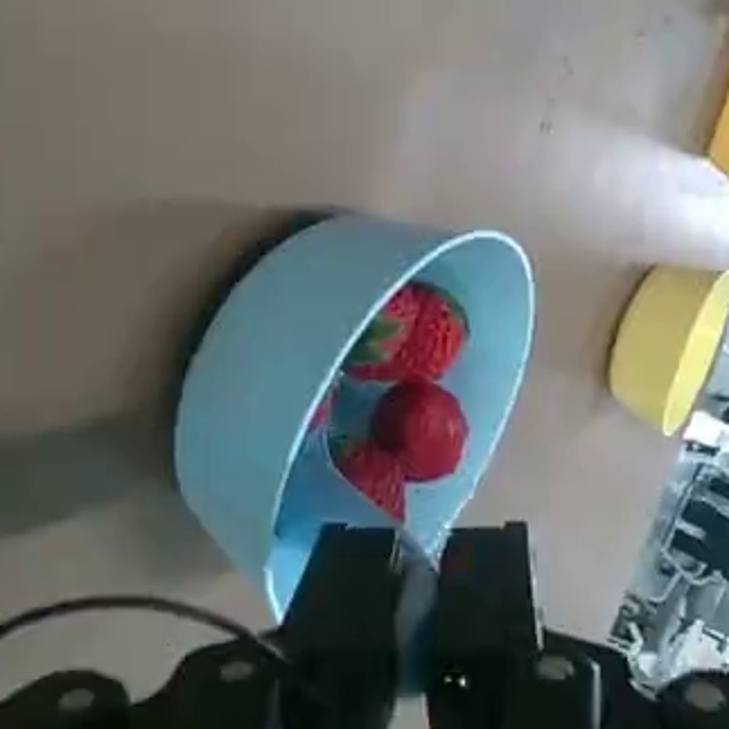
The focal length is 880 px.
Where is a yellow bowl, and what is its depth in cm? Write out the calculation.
Pixel: (671, 326)
Edges: (642, 417), (691, 269)
Apparent span = sqrt((691 - 642)^2 + (417 - 269)^2) = 156 px
True span ≈ 10.0 cm
Distance = focal length * true span / apparent span = 880 * 10.0 / 156 = 56.4 cm
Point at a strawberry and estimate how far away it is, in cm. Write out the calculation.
Pixel: (420, 423)
Edges: (389, 391), (454, 466)
Apparent span = sqrt((454 - 389)^2 + (466 - 391)^2) = 99 px
True span ≈ 2.9 cm
Distance = focal length * true span / apparent span = 880 * 2.9 / 99 = 25.8 cm
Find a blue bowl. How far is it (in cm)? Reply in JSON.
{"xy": [260, 484], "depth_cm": 18.9}
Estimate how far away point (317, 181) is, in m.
0.24
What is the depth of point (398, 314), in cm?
23.3
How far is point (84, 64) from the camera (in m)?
0.16
